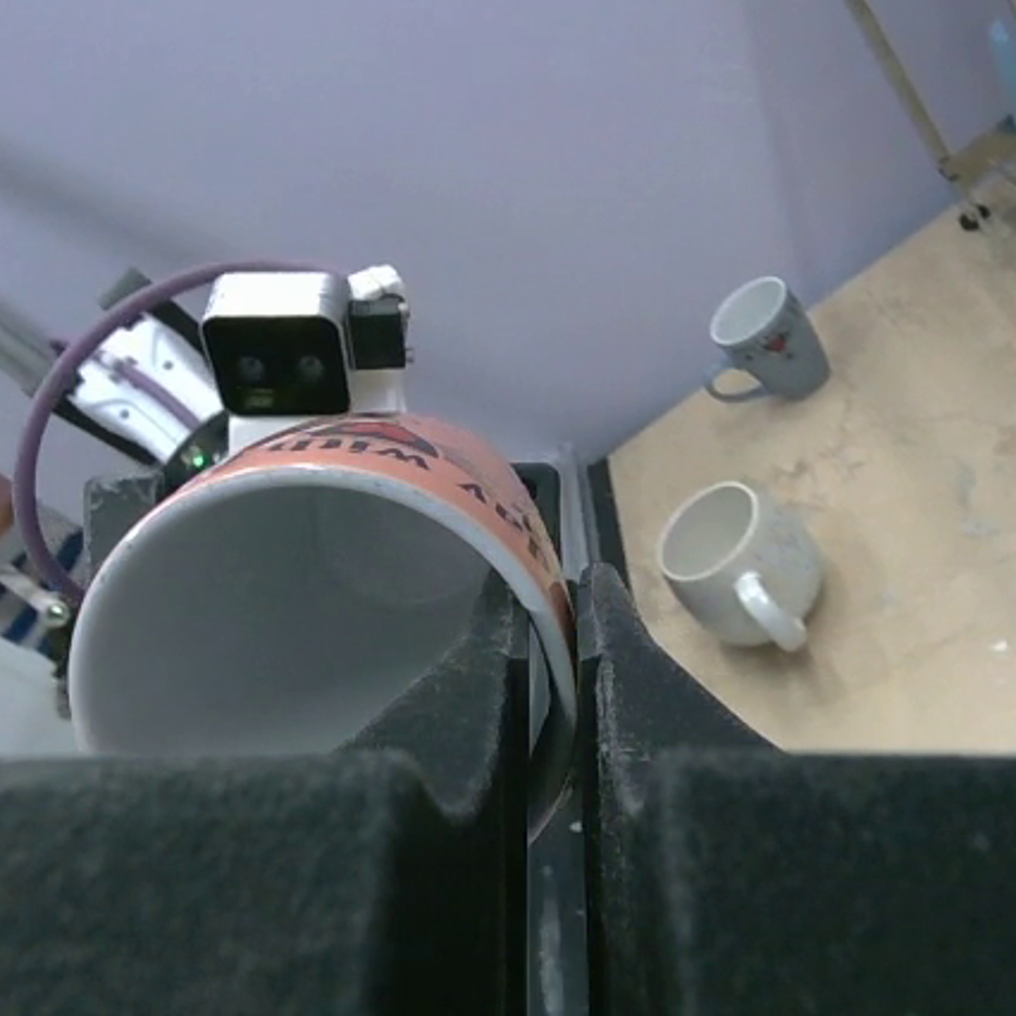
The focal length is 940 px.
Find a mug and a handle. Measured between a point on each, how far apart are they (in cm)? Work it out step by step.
Mug: pixel (742, 561), depth ≈ 57.5 cm
Handle: pixel (790, 633), depth ≈ 56.2 cm
Gap across the image ≈ 4.9 cm
Depth gap = 57.5 - 56.2 = 1.3 cm
Total distance = sqrt(gap across the image^2 + depth gap^2) = sqrt(4.9^2 + 1.3^2) = 5.1 cm
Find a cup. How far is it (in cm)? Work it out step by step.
Location: (764, 332)
Edge pixels: (764, 277), (768, 394)
Size in the image = sqrt((768 - 764)^2 + (394 - 277)^2) = 117 px
Physical size ≈ 9.5 cm
Distance from the camera = focal length * physical size / size in the image = 940 * 9.5 / 117 = 76.3 cm
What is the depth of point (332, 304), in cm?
28.3
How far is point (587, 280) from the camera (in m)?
0.855
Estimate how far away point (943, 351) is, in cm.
69.2
